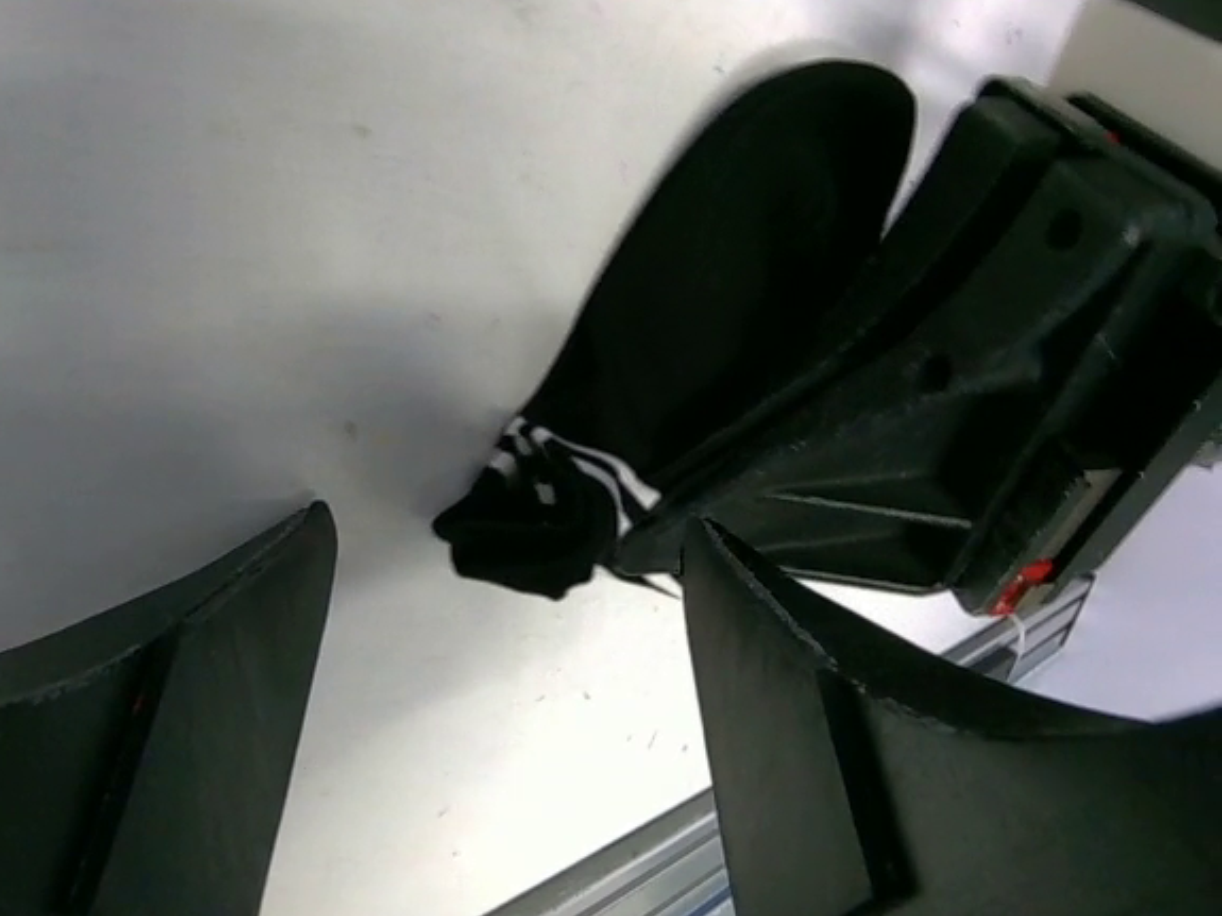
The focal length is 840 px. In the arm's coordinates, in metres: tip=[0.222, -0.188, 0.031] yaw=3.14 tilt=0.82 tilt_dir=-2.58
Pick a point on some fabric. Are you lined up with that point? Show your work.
Fabric: pixel (708, 300)
Where the gripper would land if it went straight down: (425, 476)
Offset right in the picture ≈ 0.076 m
Offset up in the picture ≈ 0.022 m
Picture right, in the arm's axes = (cos(yaw), sin(yaw)) = (cos(3.14), sin(3.14)) = (-1.000, 0.002)
Picture up, in the arm's axes = (-sin(yaw), cos(yaw)) = (-0.002, -1.000)
Move = offset right · picture right + offset up · picture up = 0.076 · (-1.000, 0.002) + 0.022 · (-0.002, -1.000) = (-0.076, -0.022) m
Target = tip + move = (0.222, -0.188) + (-0.076, -0.022) = (0.146, -0.210) m
Distance to move = √((-0.076)² + (-0.022)²) = 0.079 m
Lined up (within 0.02 m)? 0.079 ≥ 0.02, so no
